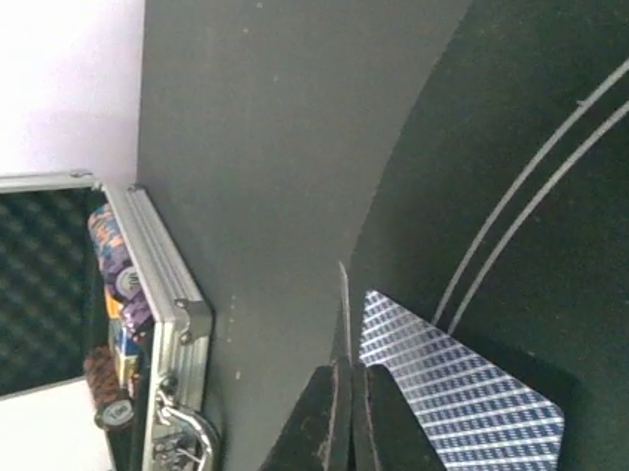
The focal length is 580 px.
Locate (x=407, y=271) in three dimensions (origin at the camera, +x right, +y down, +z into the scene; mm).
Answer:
(28, 11, 178)

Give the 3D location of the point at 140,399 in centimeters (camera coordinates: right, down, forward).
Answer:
(-10.5, 9.8, 36.1)

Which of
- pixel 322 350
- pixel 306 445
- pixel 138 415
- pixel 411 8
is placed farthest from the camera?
pixel 138 415

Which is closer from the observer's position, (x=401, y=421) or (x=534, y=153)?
(x=401, y=421)

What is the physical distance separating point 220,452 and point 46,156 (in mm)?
354

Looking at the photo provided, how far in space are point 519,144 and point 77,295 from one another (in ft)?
1.61

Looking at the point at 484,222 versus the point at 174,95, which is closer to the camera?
the point at 484,222

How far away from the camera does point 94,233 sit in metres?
0.47

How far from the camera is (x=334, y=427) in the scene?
0.07 metres

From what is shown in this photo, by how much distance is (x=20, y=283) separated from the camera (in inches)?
19.95

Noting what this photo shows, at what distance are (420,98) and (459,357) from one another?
74 mm

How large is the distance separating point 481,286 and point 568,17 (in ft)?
0.23

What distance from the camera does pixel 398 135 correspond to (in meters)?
0.18

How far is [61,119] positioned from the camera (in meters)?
0.56

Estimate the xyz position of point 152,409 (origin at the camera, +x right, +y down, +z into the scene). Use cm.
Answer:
(-9.7, 10.4, 35.8)

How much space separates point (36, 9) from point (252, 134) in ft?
1.15

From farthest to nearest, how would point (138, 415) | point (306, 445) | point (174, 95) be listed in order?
point (174, 95), point (138, 415), point (306, 445)

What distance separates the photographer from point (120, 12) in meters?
0.54

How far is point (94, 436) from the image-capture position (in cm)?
69.6

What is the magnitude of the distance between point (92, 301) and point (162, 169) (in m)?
0.15

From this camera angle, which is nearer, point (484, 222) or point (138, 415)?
point (484, 222)

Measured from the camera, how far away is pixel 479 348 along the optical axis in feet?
0.50

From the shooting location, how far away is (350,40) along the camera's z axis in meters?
0.20
